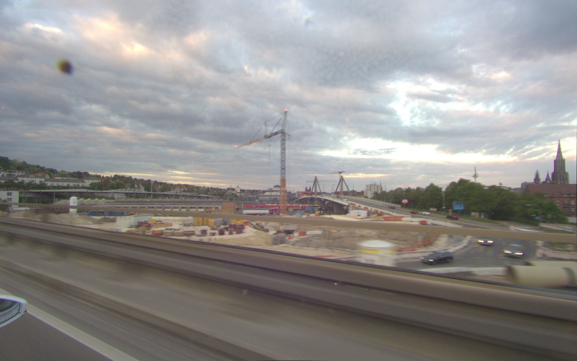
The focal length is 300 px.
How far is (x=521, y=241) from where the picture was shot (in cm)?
5704

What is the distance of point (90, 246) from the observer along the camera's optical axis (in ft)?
15.6

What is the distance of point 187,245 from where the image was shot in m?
58.9

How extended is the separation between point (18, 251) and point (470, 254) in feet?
179

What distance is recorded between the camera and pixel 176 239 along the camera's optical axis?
61.1 metres

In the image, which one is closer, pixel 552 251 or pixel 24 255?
pixel 24 255

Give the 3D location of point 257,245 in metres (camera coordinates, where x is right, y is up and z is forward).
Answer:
(-6.30, -11.77, 60.21)

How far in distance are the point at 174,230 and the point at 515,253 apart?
6197 centimetres

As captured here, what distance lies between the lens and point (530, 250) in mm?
49579

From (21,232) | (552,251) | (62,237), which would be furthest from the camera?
(552,251)

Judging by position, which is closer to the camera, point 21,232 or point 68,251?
point 68,251

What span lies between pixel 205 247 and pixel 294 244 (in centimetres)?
1811

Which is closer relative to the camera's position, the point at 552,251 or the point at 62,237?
the point at 62,237

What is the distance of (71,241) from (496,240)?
70.8 m

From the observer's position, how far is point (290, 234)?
79.9 m

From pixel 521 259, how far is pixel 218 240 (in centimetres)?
5185

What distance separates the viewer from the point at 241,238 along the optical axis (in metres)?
63.4

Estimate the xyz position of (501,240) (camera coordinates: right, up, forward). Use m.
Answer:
(41.96, -10.32, 58.13)

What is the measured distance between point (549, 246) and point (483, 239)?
34.7ft

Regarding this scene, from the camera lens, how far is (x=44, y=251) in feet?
20.1

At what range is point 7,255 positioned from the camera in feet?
19.3

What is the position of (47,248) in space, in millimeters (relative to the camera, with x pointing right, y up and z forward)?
(-5031, -1241, 6150)

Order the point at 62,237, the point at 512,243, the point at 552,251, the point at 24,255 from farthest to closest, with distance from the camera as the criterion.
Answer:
the point at 512,243, the point at 552,251, the point at 24,255, the point at 62,237
